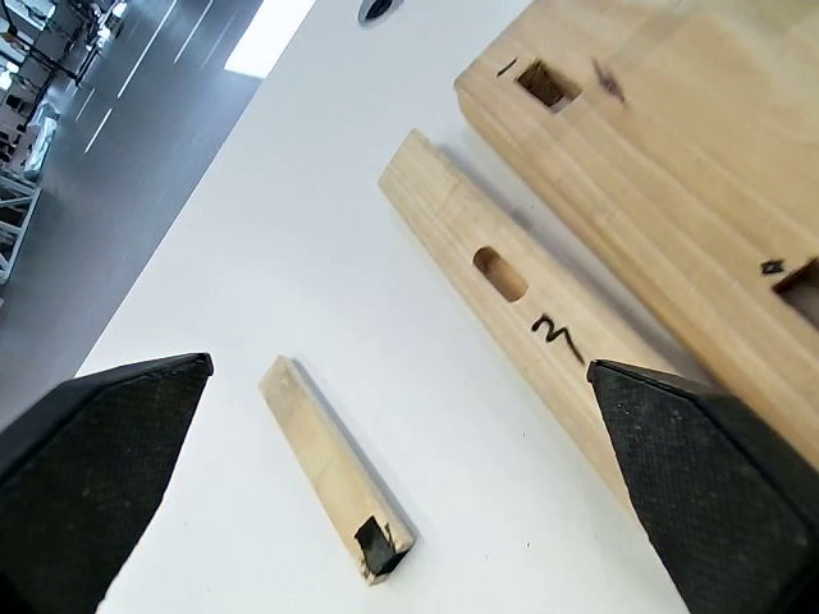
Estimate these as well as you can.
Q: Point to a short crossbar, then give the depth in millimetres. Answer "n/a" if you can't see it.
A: column 337, row 470, 186 millimeters
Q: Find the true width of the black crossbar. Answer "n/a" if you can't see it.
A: n/a
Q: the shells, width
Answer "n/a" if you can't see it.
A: n/a
